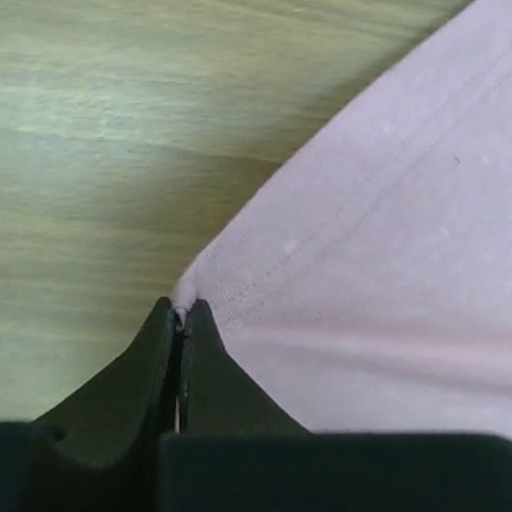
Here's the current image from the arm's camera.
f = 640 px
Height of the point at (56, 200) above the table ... 0.0 centimeters
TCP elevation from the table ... 6.3 centimeters
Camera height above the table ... 20.9 centimeters
